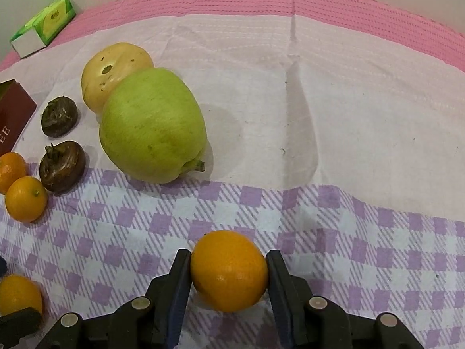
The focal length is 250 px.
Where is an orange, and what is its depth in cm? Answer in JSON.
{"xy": [228, 268], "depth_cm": 9.8}
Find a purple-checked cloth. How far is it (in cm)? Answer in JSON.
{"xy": [345, 251], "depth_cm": 11.4}
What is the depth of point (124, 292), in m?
0.130
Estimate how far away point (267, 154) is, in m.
0.159
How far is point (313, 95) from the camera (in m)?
0.165
